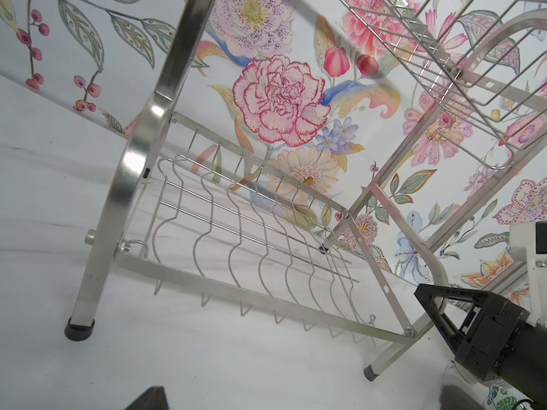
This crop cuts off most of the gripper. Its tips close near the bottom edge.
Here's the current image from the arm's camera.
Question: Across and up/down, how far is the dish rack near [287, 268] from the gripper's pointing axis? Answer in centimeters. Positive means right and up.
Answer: [-2.1, -13.1]

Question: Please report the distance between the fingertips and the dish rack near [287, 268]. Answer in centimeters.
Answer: 32.6

